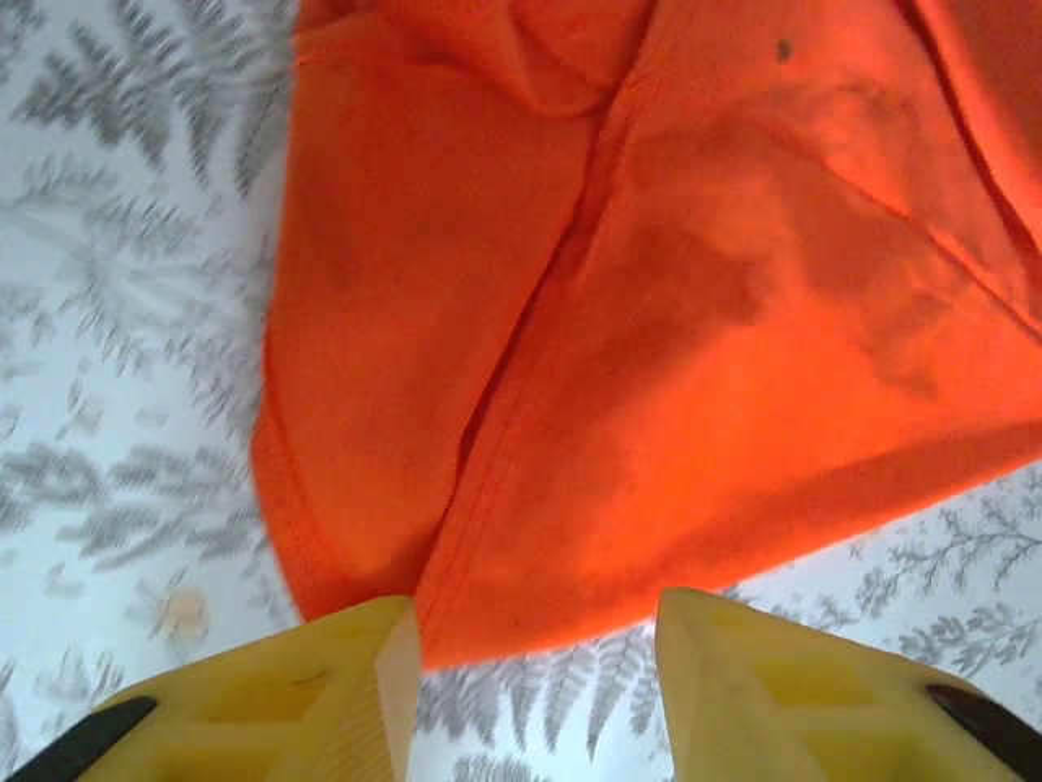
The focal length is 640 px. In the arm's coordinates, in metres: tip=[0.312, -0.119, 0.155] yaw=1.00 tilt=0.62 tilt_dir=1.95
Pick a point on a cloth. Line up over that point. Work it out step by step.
Cloth: at (645, 281)
Where the gripper would land: (398, 517)
Gap right in the picture: about 0.089 m
Gap up in the picture: about 0.080 m
Picture right, in the arm's axes = (cos(yaw), sin(yaw)) = (cos(1.00), sin(1.00)) = (0.540, 0.841)
Picture up, in the arm's axes = (-sin(yaw), cos(yaw)) = (-0.841, 0.540)
Move = gap right * picture right + gap up * picture up = 0.089 * (0.540, 0.841) + 0.080 * (-0.841, 0.540) = (-0.019, 0.118) m
Goal = tip + move = (0.312, -0.119) + (-0.019, 0.118) = (0.293, -0.001) m
Length of the move = sqrt((-0.019)^2 + 0.118^2) = 0.120 m
Lined up before moving (within 0.02 m)? 0.120 >= 0.02, so no
